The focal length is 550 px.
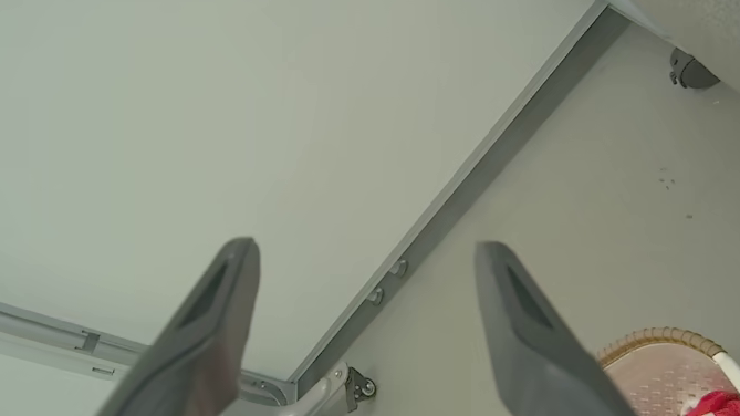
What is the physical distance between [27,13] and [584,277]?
78.3cm

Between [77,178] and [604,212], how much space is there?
2.488 feet

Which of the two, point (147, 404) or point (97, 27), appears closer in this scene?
point (147, 404)

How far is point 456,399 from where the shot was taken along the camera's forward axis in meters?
0.803

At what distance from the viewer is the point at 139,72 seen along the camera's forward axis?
28.97 inches

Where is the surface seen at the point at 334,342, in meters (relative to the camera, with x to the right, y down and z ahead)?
(-0.078, 0.289, 1.157)

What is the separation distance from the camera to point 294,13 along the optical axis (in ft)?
2.350

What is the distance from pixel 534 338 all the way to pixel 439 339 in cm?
83.5

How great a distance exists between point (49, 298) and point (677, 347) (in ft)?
3.200

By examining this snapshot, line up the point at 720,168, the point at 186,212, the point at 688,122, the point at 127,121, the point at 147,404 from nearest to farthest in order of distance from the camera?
the point at 147,404, the point at 720,168, the point at 688,122, the point at 127,121, the point at 186,212

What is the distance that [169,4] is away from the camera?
691 millimetres

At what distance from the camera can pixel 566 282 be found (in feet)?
2.315

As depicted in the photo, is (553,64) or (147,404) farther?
(553,64)

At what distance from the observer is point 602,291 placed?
0.657m

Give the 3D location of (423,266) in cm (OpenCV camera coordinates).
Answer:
(9.7, 11.0, 102.0)

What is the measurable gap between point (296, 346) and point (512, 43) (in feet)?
2.302

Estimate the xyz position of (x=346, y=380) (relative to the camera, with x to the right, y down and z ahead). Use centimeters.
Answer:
(-4.4, 30.9, 96.9)

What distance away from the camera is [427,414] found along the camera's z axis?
0.850 meters

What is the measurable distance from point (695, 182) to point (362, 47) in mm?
438

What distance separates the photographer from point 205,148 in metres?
0.817

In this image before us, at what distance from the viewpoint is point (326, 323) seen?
1.069 m

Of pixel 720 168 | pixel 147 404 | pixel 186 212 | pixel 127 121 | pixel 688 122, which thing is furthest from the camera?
pixel 186 212

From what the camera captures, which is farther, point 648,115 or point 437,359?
point 437,359
